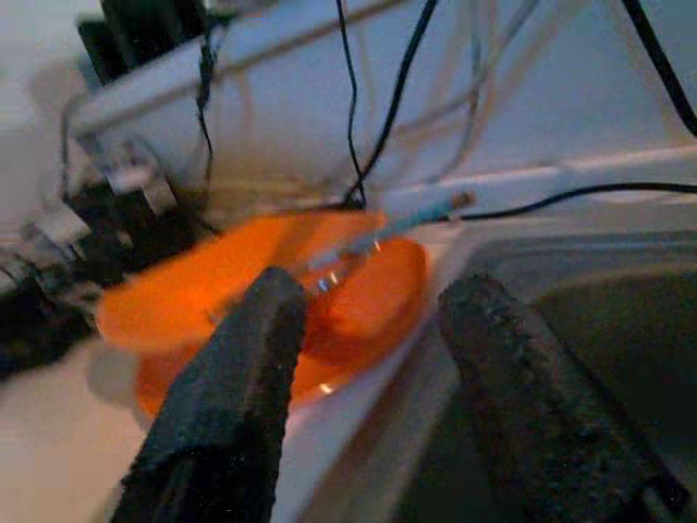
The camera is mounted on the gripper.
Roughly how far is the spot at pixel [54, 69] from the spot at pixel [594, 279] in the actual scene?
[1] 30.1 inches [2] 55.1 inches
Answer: [1]
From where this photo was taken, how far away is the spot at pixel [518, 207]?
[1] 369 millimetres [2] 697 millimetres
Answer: [1]
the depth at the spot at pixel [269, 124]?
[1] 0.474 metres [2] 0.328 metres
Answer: [1]
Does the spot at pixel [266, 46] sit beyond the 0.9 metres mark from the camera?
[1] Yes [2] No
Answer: [2]
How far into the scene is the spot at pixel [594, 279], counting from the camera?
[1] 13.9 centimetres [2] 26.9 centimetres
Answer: [2]
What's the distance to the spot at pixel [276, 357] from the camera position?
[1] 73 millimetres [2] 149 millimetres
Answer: [1]
